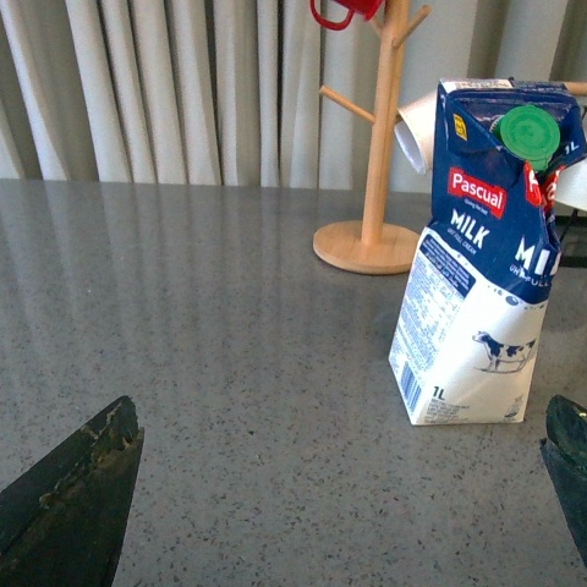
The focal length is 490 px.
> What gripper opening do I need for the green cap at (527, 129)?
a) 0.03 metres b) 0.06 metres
a
